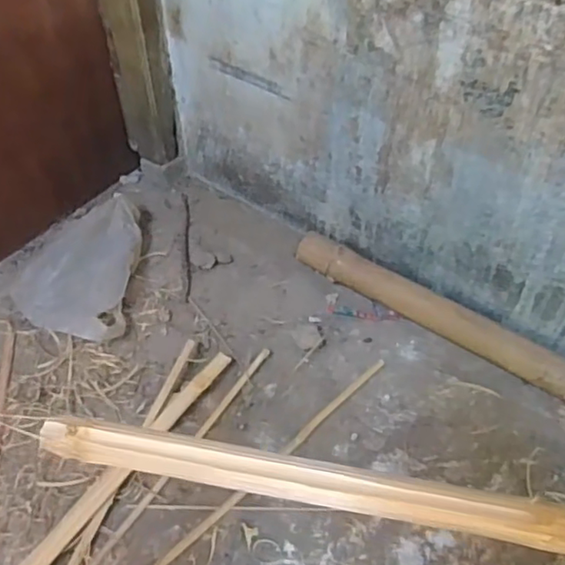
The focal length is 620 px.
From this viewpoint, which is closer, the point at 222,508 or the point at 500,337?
the point at 222,508

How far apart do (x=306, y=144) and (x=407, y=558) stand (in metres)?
0.702

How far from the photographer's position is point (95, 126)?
1260 mm

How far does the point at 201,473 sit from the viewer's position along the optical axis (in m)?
0.408

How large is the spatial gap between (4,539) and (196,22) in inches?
35.52

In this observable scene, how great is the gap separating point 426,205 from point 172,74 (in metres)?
0.574

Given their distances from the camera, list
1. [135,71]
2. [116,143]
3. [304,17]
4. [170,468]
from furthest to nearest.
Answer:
1. [116,143]
2. [135,71]
3. [304,17]
4. [170,468]

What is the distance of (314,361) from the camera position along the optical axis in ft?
3.461

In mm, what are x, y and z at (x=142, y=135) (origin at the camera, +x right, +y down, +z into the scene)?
(-293, -306, 1306)

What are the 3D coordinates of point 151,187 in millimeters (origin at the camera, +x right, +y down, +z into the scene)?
(-289, -209, 1373)

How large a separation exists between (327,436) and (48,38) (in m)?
0.833

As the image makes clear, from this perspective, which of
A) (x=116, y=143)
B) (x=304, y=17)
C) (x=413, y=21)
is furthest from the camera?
(x=116, y=143)

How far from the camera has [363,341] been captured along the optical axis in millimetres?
1084

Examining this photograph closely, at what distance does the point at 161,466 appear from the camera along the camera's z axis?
0.405 m

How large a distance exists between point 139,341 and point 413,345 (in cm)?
48.2

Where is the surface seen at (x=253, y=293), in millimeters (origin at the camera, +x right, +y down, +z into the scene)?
(-55, 21, 1159)

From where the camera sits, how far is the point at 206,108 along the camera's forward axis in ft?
4.090

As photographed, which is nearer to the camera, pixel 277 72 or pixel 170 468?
pixel 170 468

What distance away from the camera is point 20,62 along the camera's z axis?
1.084 m

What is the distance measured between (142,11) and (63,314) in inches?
21.99

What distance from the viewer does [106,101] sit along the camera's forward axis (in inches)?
49.46

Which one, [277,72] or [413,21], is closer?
[413,21]

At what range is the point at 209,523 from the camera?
0.865m
